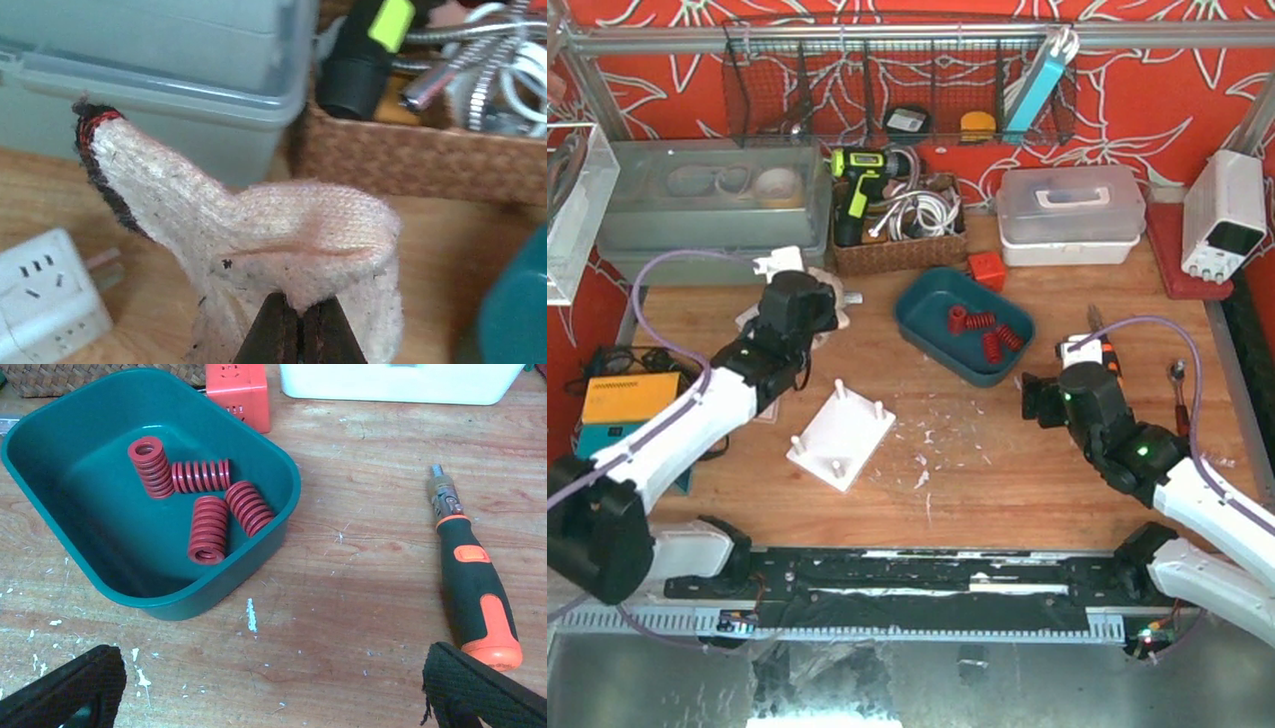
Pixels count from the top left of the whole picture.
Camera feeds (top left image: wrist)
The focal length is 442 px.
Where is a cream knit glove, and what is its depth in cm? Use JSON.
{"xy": [303, 233], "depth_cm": 9.8}
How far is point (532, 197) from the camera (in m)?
0.37
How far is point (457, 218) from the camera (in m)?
0.38
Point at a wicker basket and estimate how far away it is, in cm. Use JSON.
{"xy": [461, 155], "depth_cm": 33.2}
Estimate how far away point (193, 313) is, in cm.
29.4
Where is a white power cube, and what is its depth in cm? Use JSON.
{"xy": [33, 303], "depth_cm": 22.7}
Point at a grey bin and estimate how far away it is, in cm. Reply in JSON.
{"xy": [123, 8], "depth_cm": 23.2}
